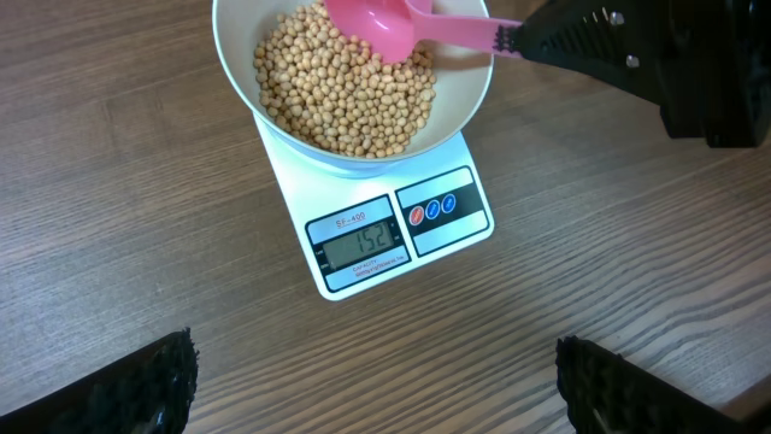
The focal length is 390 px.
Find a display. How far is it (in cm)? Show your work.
Position in the image: (370, 240)
Endpoints: (326, 258), (389, 232)
Size in the image = sqrt((389 - 326)^2 + (258 - 232)^2) = 68 px
Real size: about 5.1 cm
Depth = focal length * real size / size in the image = 390 * 5.1 / 68 = 29.2 cm
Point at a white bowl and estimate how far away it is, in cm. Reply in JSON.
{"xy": [242, 17], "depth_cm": 24.4}
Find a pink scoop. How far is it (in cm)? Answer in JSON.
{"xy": [394, 23], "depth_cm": 26.9}
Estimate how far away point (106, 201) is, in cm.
28.0
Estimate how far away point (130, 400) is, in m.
0.073
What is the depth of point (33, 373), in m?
0.254
